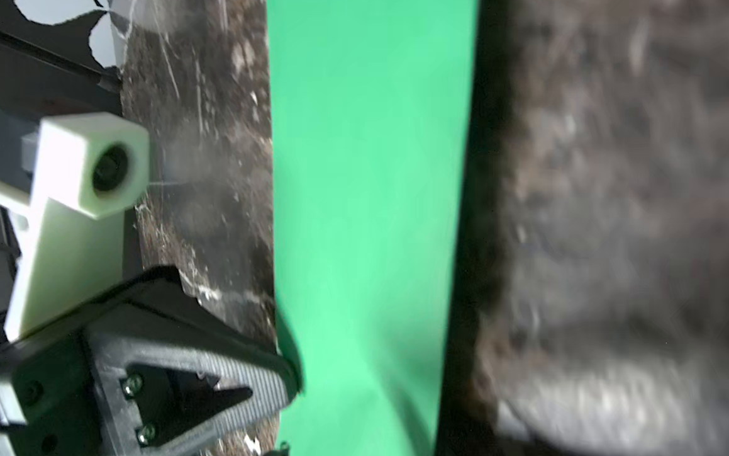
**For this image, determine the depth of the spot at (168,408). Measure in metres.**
Looks like 0.170 metres.

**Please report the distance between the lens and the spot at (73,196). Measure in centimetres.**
It's 14.8 centimetres away.

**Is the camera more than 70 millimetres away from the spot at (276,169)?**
yes

